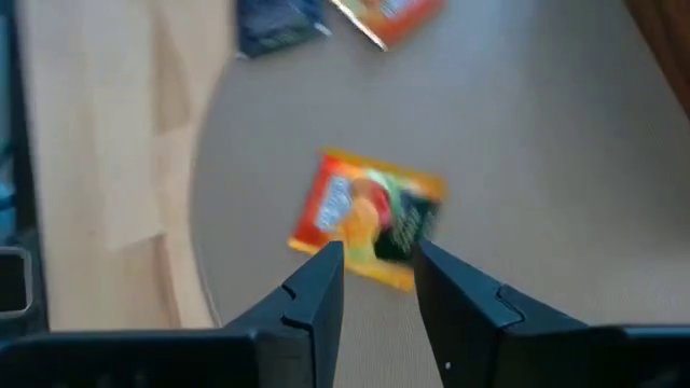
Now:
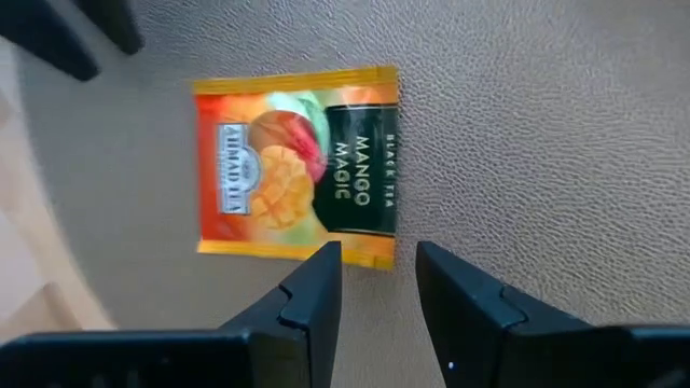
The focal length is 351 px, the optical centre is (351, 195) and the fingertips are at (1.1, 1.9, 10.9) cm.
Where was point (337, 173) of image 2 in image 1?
[395, 225]
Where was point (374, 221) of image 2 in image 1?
[407, 258]
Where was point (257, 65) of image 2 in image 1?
[365, 150]
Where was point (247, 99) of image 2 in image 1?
[354, 167]
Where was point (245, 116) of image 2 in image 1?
[350, 176]
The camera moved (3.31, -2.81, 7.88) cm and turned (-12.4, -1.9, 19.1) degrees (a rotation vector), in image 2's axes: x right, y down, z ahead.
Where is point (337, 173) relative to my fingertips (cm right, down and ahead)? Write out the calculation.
In image 1: (395, 225)
Lens distortion: small
Corrected for the turn = (395, 225) rotated by (12.4, 1.9, -19.1) degrees = (402, 132)
Parallax in x = 402 - 337 = 65 px
Pixels from centre = 402 - 351 = 51 px
Depth = (focal length * move right - pixels from centre * move ahead) / parallax = (351 * 3.31 - 51 * 7.88) / 65 = (1161.81 - 401.88) / 65 = 759.93 / 65 = 11.7 cm
Right of the camera = (x - centre x) * depth / focal length = (337 - 351) * 11.7 / 351 = -0.5 cm
Down from the camera = (y - centre y) * depth / focal length = (173 - 195) * 11.7 / 351 = -0.7 cm
Offset = (right, down, depth) - fingertips = (-0.5, -0.7, 11.7) - (1.1, 1.9, 10.9) = (-1.6, -2.6, 0.8) cm
Between the fingers? no
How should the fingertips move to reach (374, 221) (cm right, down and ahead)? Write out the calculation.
In image 1: (407, 258)
Lens distortion: small
Corrected for the turn = (407, 258) rotated by (12.4, 1.9, -19.1) degrees = (423, 159)
Parallax in y = 159 - 221 = -62 px
Pixels from centre = 159 - 195 = -36 px
Depth = (focal length * move down - pixels from centre * move ahead) / parallax = (351 * (-2.81) - (-36) * 7.88) / (-62) = (-986.31 - (-283.68)) / (-62) = -702.63 / (-62) = 11.3 cm
Right of the camera = (x - centre x) * depth / focal length = (374 - 351) * 11.3 / 351 = 0.7 cm
Down from the camera = (y - centre y) * depth / focal length = (221 - 195) * 11.3 / 351 = 0.8 cm
Offset = (right, down, depth) - fingertips = (0.7, 0.8, 11.3) - (1.1, 1.9, 10.9) = (-0.4, -1.1, 0.4) cm
Between the fingers? maybe
